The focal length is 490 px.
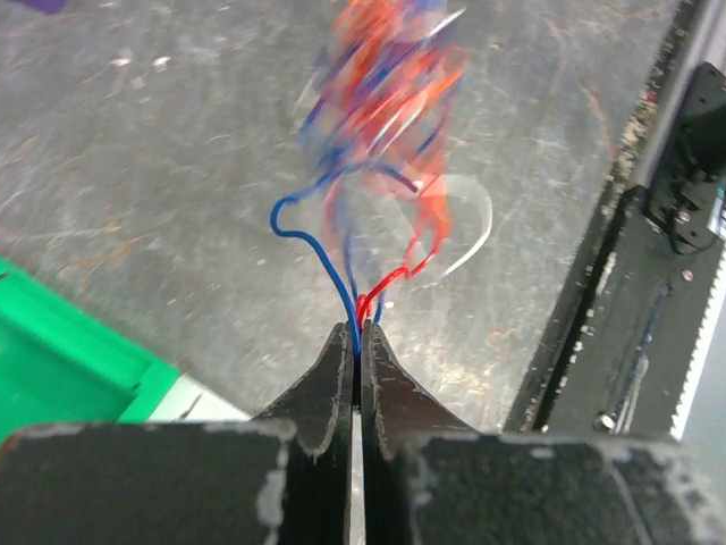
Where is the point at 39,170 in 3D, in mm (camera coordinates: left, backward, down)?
(203, -304, -64)

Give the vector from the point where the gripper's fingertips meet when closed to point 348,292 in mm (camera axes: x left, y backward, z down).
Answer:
(8, -201, -5)

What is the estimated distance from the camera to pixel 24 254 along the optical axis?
293 mm

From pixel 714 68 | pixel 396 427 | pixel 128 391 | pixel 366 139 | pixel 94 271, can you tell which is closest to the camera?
pixel 396 427

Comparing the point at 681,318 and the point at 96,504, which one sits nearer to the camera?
the point at 96,504

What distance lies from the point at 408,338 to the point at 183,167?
0.199 meters

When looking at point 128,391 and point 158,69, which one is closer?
point 128,391

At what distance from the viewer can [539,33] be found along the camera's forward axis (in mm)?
450

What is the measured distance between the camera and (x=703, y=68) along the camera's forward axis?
0.501 metres

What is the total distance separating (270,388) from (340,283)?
0.085 m

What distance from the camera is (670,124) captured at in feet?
1.571

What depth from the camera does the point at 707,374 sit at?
1.440 feet

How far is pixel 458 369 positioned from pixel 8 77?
0.361 metres

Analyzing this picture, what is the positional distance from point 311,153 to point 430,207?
101mm

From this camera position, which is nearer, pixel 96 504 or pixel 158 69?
pixel 96 504

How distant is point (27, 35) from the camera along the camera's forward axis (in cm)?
31.5

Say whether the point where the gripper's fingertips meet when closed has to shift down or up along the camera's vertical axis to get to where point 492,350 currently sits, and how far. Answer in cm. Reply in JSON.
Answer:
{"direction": "down", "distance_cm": 4.1}

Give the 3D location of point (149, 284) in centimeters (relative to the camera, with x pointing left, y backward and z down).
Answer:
(13.7, -31.2, 0.8)

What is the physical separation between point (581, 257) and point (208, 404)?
0.328 m

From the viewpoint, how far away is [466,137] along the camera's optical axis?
406mm

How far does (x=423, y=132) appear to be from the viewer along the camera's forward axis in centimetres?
39.4

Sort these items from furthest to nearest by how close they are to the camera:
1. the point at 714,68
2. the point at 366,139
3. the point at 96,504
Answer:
the point at 714,68 > the point at 366,139 > the point at 96,504

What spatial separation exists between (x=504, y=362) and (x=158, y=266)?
26.2cm

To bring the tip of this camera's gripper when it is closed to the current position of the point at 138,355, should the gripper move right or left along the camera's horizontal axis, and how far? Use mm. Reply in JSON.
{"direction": "left", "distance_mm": 122}

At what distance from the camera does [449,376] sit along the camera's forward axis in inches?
14.39

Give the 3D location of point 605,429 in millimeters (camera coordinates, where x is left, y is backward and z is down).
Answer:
(-197, -395, 128)

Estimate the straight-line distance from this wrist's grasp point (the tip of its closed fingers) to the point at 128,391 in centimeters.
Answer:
16.7
